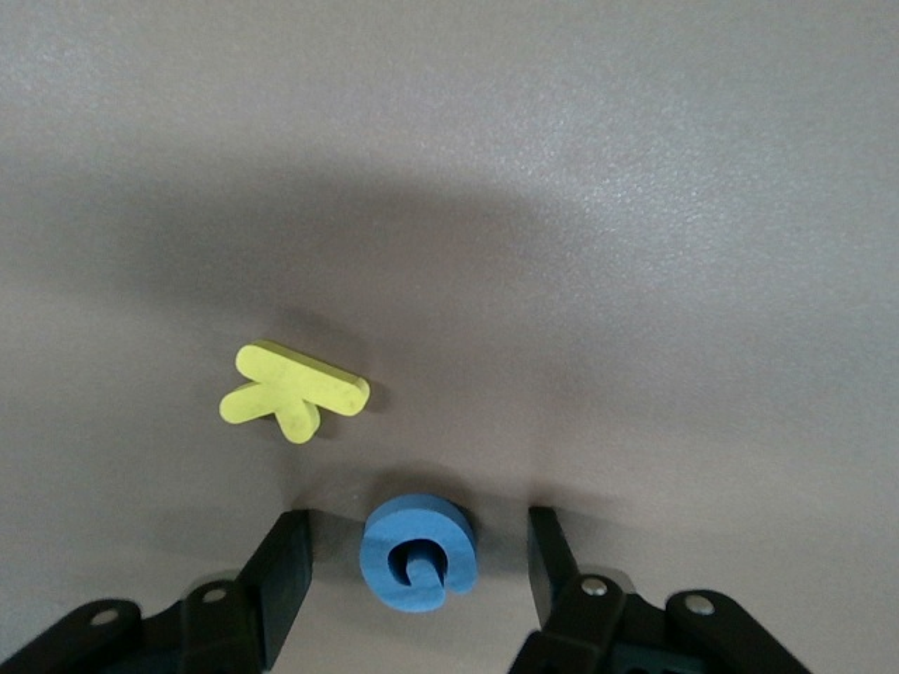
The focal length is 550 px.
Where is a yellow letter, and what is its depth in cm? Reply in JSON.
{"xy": [292, 392], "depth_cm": 13.6}
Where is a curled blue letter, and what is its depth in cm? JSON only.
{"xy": [417, 552], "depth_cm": 14.8}
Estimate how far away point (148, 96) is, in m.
0.127
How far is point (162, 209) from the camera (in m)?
0.133
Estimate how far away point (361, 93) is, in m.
0.126
